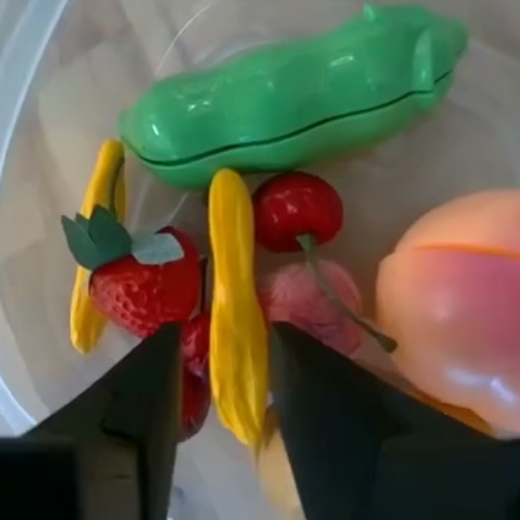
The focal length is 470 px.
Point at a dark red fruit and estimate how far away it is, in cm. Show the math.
Position in the image: (195, 331)
Endpoints: (193, 372), (196, 316)
Size in the image = √((196 − 193)² + (372 − 316)²) = 56 px
Physical size ≈ 1.5 cm
Depth = focal length × physical size / size in the image = 470 × 1.5 / 56 = 12.6 cm
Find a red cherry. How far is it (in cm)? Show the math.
Position in the image: (295, 201)
Endpoints: (255, 215), (343, 207)
Size in the image = √((343 − 255)² + (215 − 207)²) = 88 px
Physical size ≈ 2.2 cm
Depth = focal length × physical size / size in the image = 470 × 2.2 / 88 = 11.8 cm
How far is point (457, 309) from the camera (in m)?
0.091
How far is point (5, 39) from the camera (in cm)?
16.0
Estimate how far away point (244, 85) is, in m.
0.110
